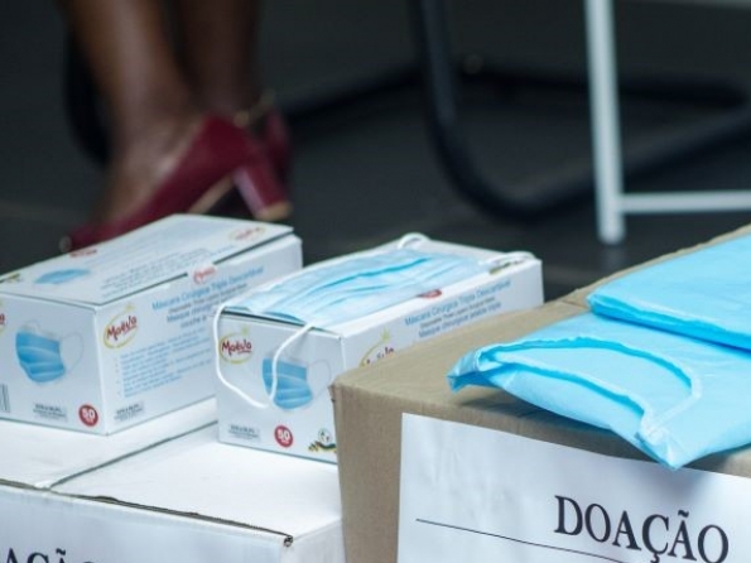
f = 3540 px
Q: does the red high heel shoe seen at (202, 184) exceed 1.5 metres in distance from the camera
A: yes
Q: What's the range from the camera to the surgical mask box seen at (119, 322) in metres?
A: The camera is 1.87 metres from the surgical mask box seen at (119, 322).
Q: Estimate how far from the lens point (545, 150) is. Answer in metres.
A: The depth is 3.82 metres.
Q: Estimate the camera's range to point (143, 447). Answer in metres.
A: Somewhere near 1.85 metres.
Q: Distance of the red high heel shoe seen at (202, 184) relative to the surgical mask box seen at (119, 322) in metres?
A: I get 1.35 metres.
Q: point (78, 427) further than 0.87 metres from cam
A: yes
